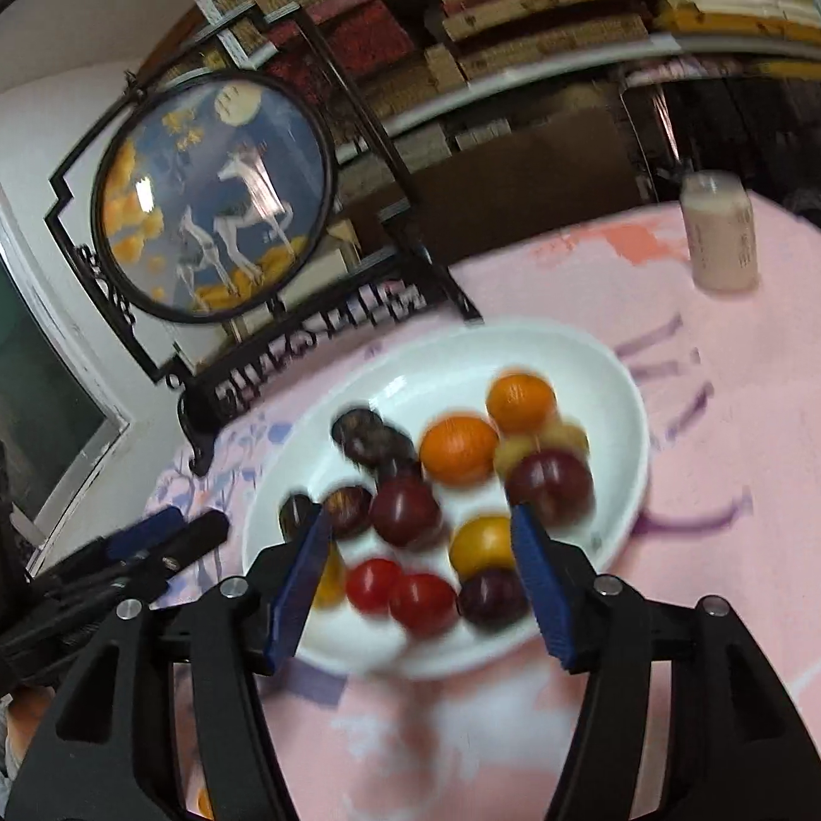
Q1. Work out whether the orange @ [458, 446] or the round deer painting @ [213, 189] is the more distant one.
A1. round deer painting

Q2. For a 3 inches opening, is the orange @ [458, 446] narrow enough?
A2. yes

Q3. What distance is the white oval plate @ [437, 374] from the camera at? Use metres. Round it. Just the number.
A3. 0.31

